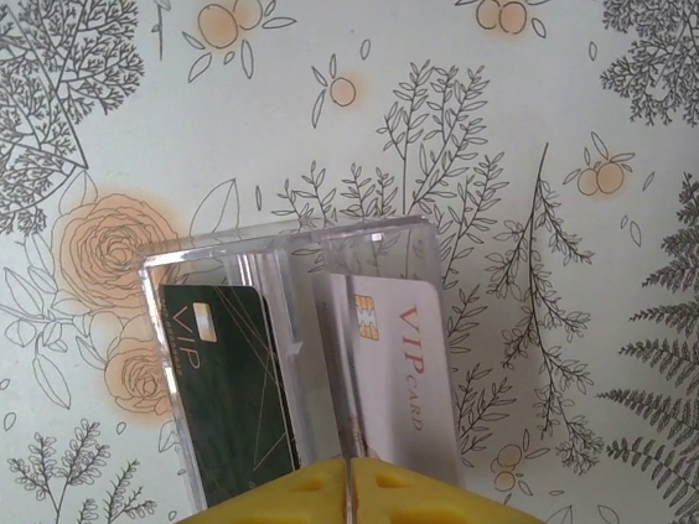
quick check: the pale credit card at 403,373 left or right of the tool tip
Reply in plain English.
To bring the tool in line with the pale credit card at 403,373, nudge it right.
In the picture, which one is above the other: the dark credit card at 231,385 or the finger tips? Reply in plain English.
The dark credit card at 231,385 appears above the finger tips in the picture.
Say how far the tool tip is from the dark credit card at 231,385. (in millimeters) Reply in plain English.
The straight-line distance between the gripper tips and the dark credit card at 231,385 is 51 millimetres.
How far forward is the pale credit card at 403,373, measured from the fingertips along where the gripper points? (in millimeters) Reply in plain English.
The approach-axis offset between the TCP and the pale credit card at 403,373 is 26 millimetres.
